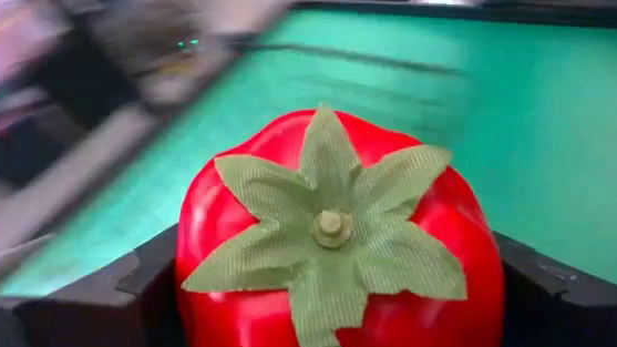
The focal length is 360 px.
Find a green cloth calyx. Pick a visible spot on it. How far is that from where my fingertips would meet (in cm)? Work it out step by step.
Where the fingertips would meet: pixel (323, 221), depth ≈ 11.0 cm
Green cloth calyx: pixel (335, 247), depth ≈ 6.6 cm
Ahead = object depth − fingertip depth = 6.6 − 11.0 = -4.4 cm
Right of the fingertips ≈ -0.2 cm
Down from the fingertips ≈ -0.3 cm
Straight-line distance = √(ahead² + right² + down²) = √((-4.4)² + (-0.2)² + (-0.3)²) = 4.4 cm
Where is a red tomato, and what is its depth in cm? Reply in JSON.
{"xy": [236, 322], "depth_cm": 6.3}
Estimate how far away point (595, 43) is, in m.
0.368
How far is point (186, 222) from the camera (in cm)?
7.5
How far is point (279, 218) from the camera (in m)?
0.068
